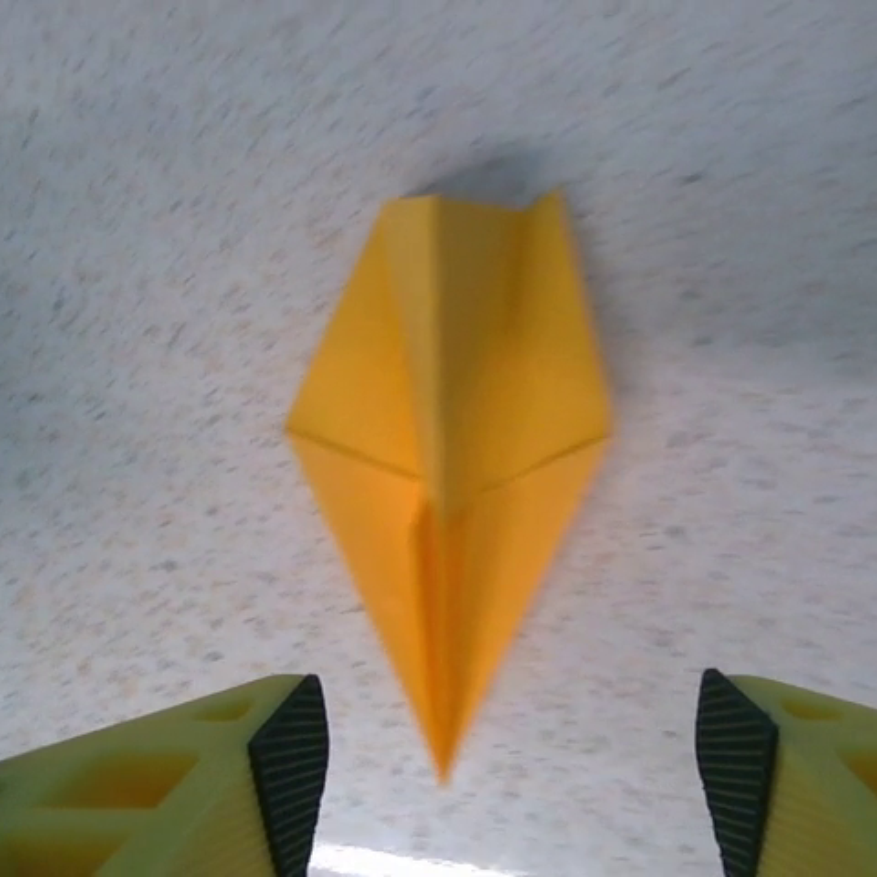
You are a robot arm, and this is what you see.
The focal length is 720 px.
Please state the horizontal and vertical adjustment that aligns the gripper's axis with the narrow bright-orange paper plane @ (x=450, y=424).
0.7 inches left and 0.9 inches down
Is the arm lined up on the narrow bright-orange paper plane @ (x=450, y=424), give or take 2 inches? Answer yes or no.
Yes
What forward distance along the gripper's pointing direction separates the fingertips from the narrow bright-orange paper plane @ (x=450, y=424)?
5.5 inches
